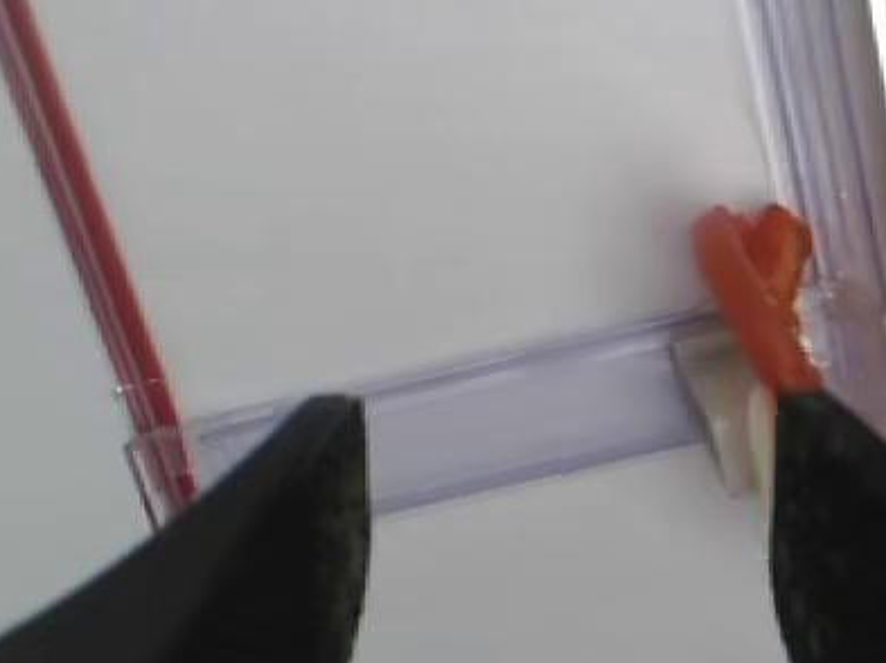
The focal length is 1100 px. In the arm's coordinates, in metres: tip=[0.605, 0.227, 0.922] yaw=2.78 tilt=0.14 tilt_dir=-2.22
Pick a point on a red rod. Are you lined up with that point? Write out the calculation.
Red rod: at (127, 339)
Going straight down, the gripper lands at: (538, 191)
Offset right in the image ≈ -0.098 m
Offset up in the image ≈ -0.035 m
Image right, in the arm's axes = (cos(yaw), sin(yaw)) = (cos(2.78), sin(2.78)) = (-0.935, 0.354)
Image up, in the arm's axes = (-sin(yaw), cos(yaw)) = (-0.354, -0.935)
Move = offset right × image right + offset up × image up = -0.098 × (-0.935, 0.354) + (-0.035) × (-0.354, -0.935) = (0.104, -0.002) m
Goal = tip + move = (0.605, 0.227) + (0.104, -0.002) = (0.709, 0.225) m
Distance to move = √(0.104² + (-0.002)²) = 0.104 m
Lined up (within 0.02 m)? 0.104 ≥ 0.02, so no
